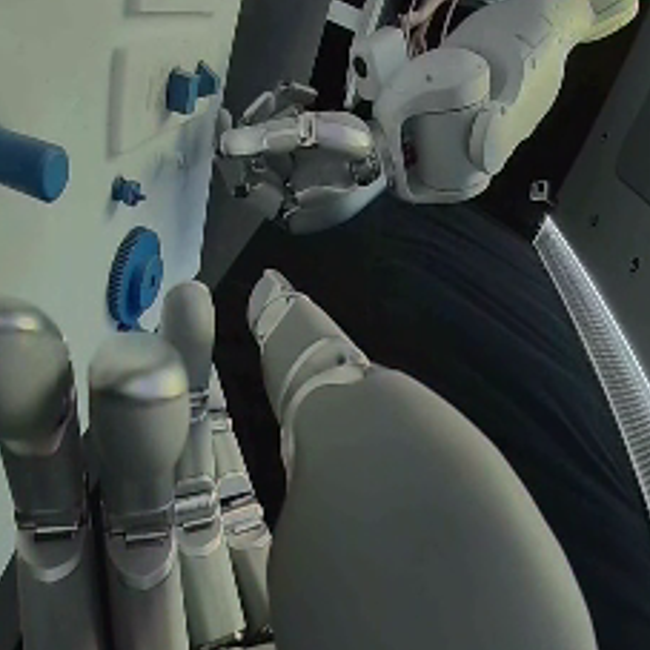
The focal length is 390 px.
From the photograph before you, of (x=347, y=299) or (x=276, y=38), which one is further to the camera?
(x=347, y=299)

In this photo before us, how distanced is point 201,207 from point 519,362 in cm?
148.8

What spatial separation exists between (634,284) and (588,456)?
51.14 inches

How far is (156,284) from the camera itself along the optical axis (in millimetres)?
291

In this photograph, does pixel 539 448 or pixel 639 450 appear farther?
pixel 639 450

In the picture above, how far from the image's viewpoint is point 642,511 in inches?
48.80

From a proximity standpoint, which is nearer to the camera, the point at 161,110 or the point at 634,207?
the point at 161,110

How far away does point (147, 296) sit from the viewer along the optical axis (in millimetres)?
280

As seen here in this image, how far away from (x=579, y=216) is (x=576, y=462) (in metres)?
2.12

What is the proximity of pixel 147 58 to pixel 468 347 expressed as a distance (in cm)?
136.1

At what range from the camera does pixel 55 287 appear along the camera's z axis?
0.19 metres

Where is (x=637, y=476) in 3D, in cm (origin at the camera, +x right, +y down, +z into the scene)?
(146.5, 49.4, 138.7)

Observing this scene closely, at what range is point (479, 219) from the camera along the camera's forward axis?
2.69 metres

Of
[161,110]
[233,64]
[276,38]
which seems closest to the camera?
[161,110]

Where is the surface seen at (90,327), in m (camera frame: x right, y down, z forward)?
(-0.162, -0.004, 0.238)

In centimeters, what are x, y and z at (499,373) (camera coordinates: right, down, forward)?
(66.6, 13.2, 137.9)

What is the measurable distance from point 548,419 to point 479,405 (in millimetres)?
388

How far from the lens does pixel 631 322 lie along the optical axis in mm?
1933

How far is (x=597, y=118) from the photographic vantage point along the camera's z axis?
2715mm

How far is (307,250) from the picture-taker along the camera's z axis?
52.77 inches

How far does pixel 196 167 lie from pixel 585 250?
9.869ft

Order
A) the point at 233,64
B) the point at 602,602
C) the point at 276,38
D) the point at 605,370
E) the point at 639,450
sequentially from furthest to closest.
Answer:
the point at 605,370
the point at 639,450
the point at 602,602
the point at 276,38
the point at 233,64

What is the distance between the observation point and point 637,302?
1931 millimetres
